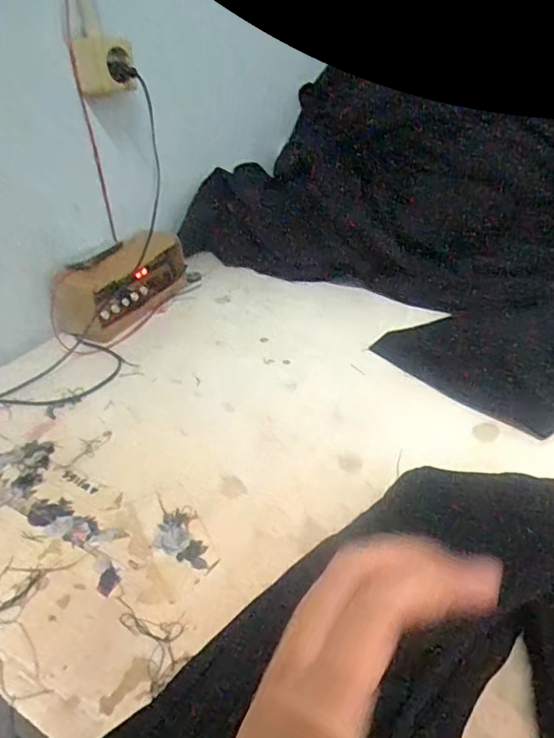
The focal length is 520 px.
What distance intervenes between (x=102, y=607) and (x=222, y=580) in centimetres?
8.6

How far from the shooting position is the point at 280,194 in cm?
83.3

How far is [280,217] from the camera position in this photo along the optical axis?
2.719ft

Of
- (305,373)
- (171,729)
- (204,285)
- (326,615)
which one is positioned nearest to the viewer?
(326,615)

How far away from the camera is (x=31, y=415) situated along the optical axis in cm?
55.2

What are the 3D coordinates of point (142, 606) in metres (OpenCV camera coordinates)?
(-0.096, 0.170, 0.374)

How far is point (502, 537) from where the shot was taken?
13.20 inches

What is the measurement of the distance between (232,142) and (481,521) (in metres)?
0.80

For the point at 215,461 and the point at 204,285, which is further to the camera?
the point at 204,285

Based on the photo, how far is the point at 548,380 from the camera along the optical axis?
52.1cm

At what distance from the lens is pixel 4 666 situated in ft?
1.13

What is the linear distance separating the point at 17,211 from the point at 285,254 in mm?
393

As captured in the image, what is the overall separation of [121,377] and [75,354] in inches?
2.75

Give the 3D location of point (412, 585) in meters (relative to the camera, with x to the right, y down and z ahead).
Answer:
(0.042, 0.068, 0.164)

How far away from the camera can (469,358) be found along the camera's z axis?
22.36 inches

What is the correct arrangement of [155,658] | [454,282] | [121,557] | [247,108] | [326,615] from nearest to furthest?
[326,615] < [155,658] < [121,557] < [454,282] < [247,108]

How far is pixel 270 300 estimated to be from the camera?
2.382 ft

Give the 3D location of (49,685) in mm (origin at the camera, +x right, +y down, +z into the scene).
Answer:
(-146, 203, 335)

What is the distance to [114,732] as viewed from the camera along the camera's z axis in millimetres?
306

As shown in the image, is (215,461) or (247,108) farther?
(247,108)

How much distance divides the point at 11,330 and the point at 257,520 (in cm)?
43.3

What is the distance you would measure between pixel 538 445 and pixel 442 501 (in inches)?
6.56

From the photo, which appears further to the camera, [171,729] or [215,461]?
[215,461]
